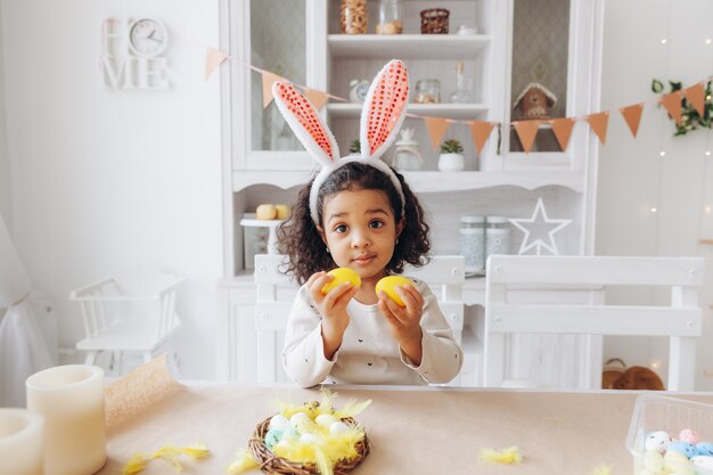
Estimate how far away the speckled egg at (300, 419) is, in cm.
61.8
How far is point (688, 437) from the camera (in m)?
0.579
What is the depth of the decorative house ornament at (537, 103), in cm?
191.7
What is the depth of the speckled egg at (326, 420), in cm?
62.5
